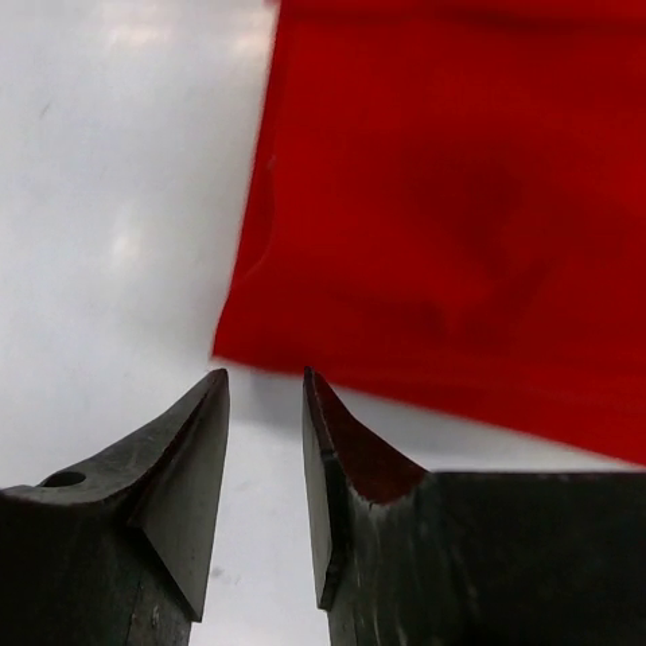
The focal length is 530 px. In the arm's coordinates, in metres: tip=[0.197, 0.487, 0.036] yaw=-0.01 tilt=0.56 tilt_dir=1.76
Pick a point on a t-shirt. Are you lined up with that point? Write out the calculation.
T-shirt: pixel (474, 202)
Going straight down, the gripper lands at: (271, 367)
Gap right in the image: about 0.054 m
Gap up in the image: about 0.051 m
Image right, in the arm's axes = (cos(yaw), sin(yaw)) = (cos(-0.01), sin(-0.01)) = (1.000, -0.010)
Image up, in the arm's axes = (-sin(yaw), cos(yaw)) = (0.010, 1.000)
Move = gap right * image right + gap up * image up = 0.054 * (1.000, -0.010) + 0.051 * (0.010, 1.000) = (0.055, 0.050) m
Goal = tip + move = (0.197, 0.487) + (0.055, 0.050) = (0.252, 0.537) m
Distance to move = sqrt(0.055^2 + 0.050^2) = 0.074 m
Lined up (within 0.02 m)? 0.074 >= 0.02, so no
